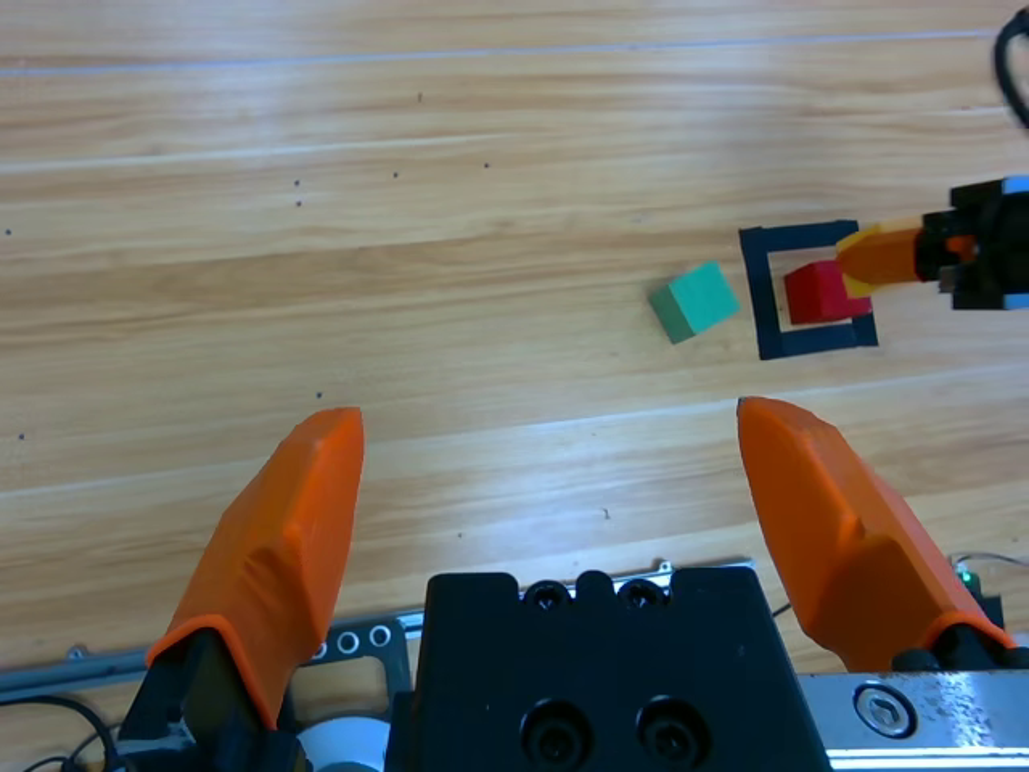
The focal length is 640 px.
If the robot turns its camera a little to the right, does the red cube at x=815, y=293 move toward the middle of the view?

yes

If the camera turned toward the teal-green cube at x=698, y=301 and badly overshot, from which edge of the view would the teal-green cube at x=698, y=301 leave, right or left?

left

